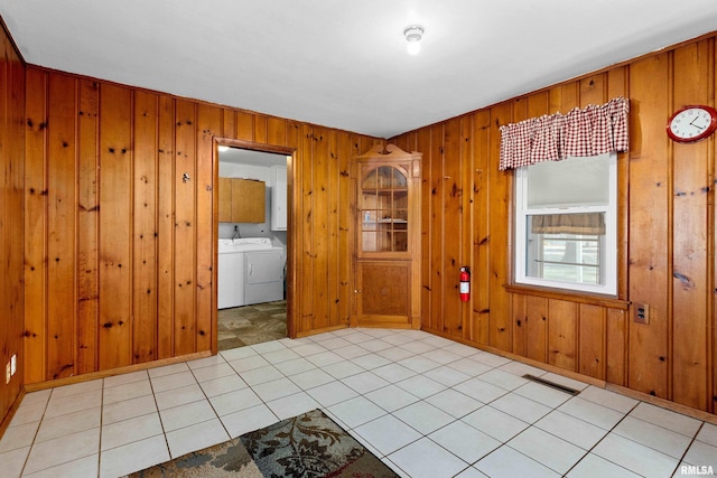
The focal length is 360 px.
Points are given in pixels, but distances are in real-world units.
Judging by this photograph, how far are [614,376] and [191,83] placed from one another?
159 inches

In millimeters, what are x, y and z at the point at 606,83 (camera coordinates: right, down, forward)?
(1870, -1174, 2711)

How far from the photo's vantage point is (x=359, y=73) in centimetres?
280

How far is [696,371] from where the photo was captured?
7.59ft

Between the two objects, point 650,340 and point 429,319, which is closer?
point 650,340

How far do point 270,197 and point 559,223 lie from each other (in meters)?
4.83

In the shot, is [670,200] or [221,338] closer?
[670,200]

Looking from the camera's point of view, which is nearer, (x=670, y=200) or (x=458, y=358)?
(x=670, y=200)

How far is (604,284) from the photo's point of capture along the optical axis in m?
2.80

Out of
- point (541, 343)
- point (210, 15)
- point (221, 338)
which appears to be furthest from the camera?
point (221, 338)

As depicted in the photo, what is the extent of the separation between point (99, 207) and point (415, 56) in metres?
2.73

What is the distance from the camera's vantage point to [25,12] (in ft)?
6.71

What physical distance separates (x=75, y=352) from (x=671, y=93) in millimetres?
4715

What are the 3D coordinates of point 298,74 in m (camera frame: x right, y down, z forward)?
(-0.47, -1.29, 2.82)

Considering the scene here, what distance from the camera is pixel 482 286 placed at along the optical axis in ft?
11.8

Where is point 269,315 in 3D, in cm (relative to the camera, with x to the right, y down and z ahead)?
(-124, 106, 499)

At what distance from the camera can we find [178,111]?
128 inches

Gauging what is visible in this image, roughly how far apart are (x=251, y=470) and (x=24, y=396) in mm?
2004

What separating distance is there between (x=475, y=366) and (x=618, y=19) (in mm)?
2674

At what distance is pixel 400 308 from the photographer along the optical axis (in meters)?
4.34

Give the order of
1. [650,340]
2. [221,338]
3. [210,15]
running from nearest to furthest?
[210,15], [650,340], [221,338]

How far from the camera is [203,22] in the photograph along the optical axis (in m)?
2.14

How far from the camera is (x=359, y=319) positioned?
14.6 ft
